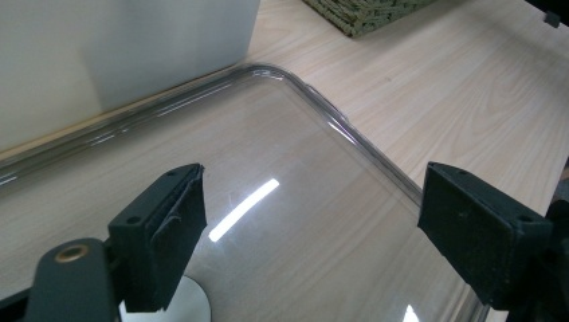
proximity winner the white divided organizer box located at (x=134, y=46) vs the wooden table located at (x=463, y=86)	The white divided organizer box
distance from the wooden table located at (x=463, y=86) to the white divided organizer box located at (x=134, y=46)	27.2 cm
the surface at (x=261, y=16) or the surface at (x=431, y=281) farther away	The surface at (x=261, y=16)
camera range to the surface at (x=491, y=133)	23.9 cm
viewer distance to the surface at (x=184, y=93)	17.9 cm
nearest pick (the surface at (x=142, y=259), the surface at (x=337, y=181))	The surface at (x=142, y=259)
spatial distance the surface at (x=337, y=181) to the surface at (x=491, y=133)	15.9 cm
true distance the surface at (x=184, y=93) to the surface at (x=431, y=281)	17.7 cm
